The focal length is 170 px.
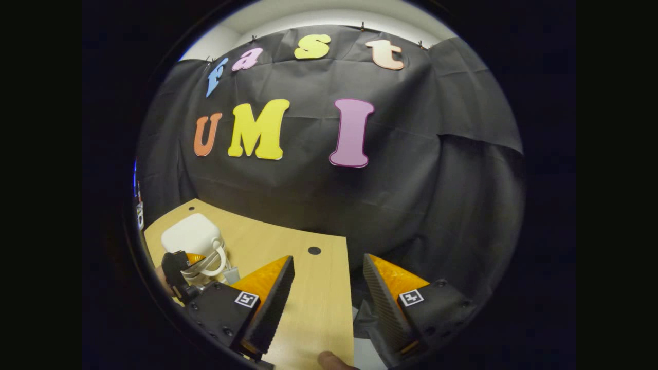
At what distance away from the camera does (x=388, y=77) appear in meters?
0.538

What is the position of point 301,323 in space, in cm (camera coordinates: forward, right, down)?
(33.6, -7.0, 38.2)

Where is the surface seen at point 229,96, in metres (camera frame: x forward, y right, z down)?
(0.618, -0.522, -0.624)

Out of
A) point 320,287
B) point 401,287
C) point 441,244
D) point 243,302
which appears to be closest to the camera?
point 243,302

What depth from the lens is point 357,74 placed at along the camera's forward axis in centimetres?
54.5

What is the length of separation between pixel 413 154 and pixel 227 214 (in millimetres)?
1009

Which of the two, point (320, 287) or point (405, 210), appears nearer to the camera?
point (320, 287)

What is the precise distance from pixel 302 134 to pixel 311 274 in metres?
0.624

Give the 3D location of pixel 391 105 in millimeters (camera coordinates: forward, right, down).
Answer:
(589, 280, -470)

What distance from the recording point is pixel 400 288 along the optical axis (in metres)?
0.084

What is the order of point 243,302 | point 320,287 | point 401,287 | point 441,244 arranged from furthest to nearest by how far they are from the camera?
point 441,244 → point 320,287 → point 401,287 → point 243,302

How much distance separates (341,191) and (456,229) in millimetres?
567

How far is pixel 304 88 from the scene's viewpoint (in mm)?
584

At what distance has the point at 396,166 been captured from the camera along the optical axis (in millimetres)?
683

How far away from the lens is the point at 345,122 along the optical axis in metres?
0.621

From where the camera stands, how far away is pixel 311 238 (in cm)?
76.4

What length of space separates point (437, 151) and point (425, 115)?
201 millimetres

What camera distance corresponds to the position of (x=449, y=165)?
603mm

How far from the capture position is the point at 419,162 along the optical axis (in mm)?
673

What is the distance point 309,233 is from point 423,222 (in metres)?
0.579

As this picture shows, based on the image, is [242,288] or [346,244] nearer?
[242,288]

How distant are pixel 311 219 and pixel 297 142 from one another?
40.0cm

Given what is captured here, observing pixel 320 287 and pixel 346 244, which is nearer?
pixel 320 287
